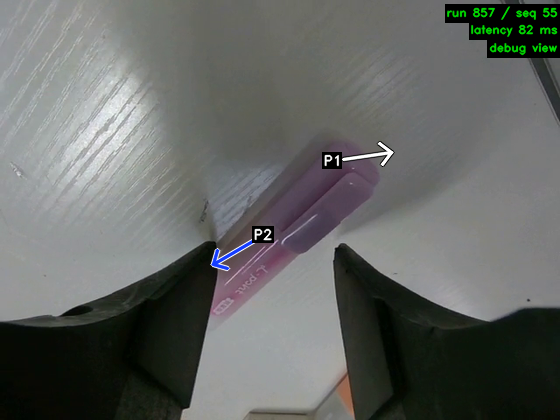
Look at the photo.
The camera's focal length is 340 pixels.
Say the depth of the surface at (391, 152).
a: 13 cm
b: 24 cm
a
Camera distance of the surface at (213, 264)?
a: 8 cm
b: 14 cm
b
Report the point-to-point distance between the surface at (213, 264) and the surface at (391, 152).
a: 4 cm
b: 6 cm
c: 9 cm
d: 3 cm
c
